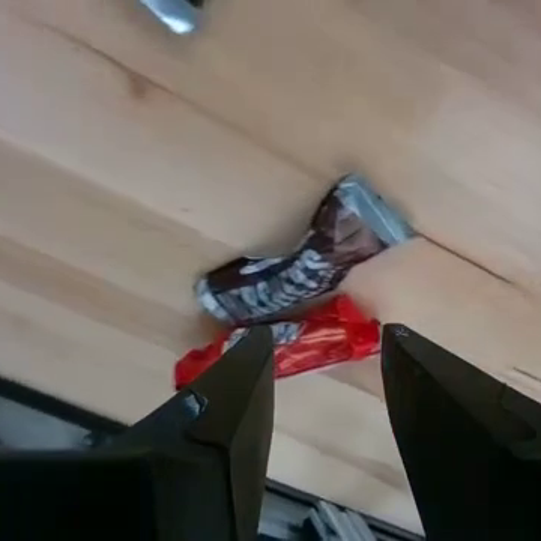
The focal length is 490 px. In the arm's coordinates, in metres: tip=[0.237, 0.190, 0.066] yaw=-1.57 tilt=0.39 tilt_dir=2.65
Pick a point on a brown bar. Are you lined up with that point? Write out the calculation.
Brown bar: at (293, 271)
Going straight down, the gripper lands at: (361, 210)
Gap right in the image: about -0.019 m
Gap up in the image: about -0.021 m
Image right, in the arm's axes = (cos(yaw), sin(yaw)) = (cos(-1.57), sin(-1.57)) = (0.001, -1.000)
Image up, in the arm's axes = (-sin(yaw), cos(yaw)) = (1.000, 0.001)
Move = gap right * image right + gap up * image up = -0.019 * (0.001, -1.000) + (-0.021) * (1.000, 0.001) = (-0.021, 0.019) m
Target = tip + move = (0.237, 0.190) + (-0.021, 0.019) = (0.216, 0.209) m
Distance to move = sqrt((-0.021)^2 + 0.019^2) = 0.028 m
Lined up (within 0.02 m)? 0.028 >= 0.02, so no
